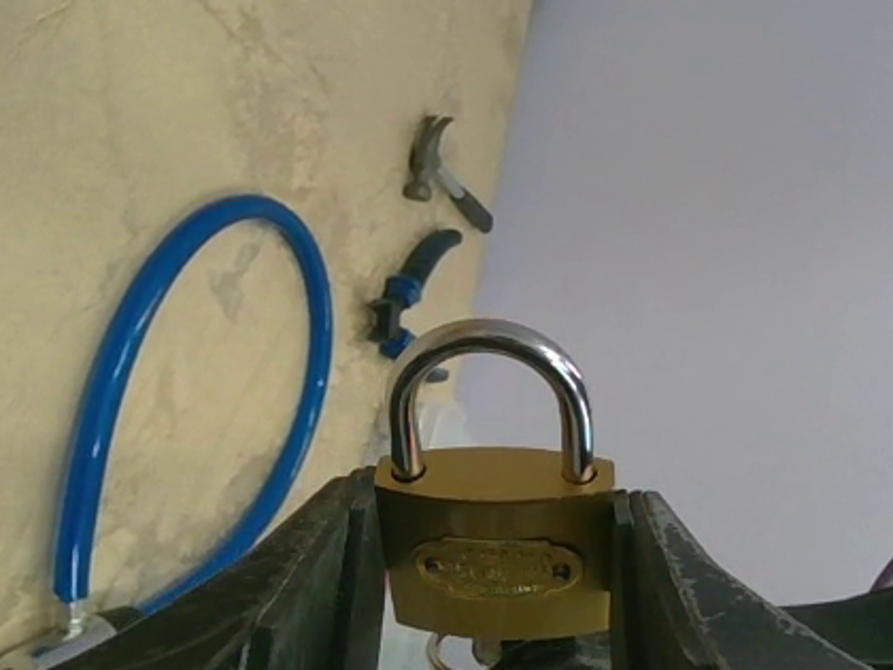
The padlock at (494, 511): how wide (cm)?
~4 cm

Depth estimate for the padlock at (494, 511), please. Report lengths in cm.
~13 cm

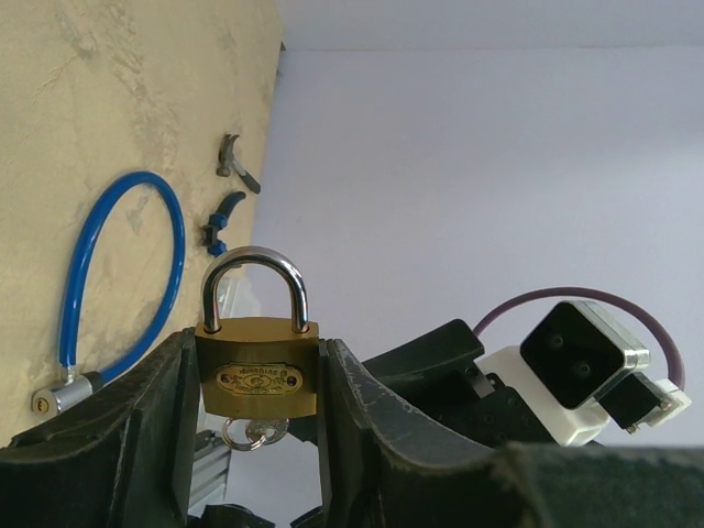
Depth estimate for the padlock at (256, 351), please. Report lengths in cm.
~13 cm

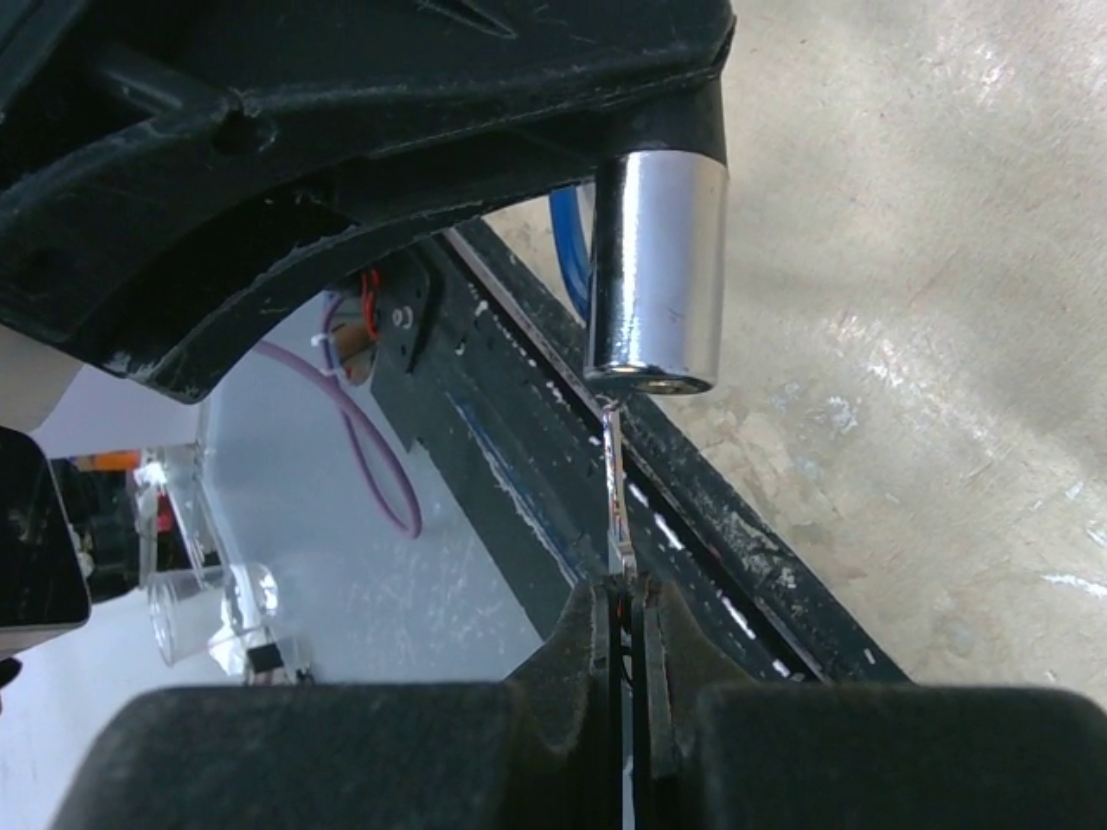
Depth estimate for the cylinder at (661, 185), please. Report lengths in cm.
~13 cm

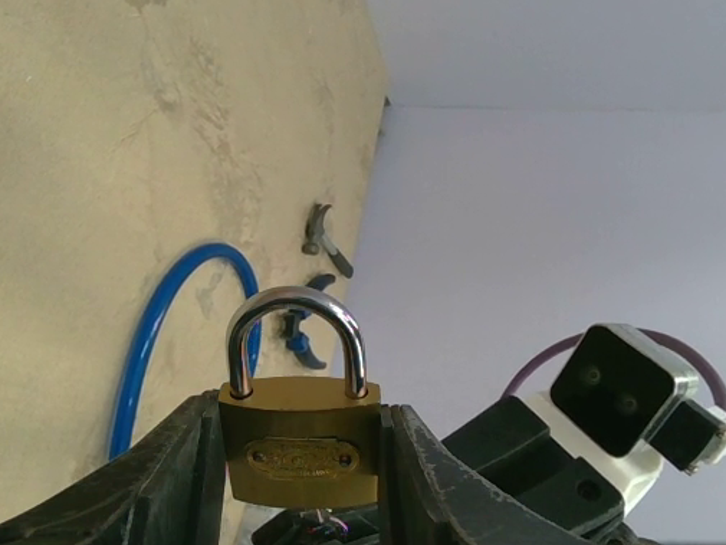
Depth estimate for the silver shackle at (288, 296), please. Report lengths in cm.
~13 cm

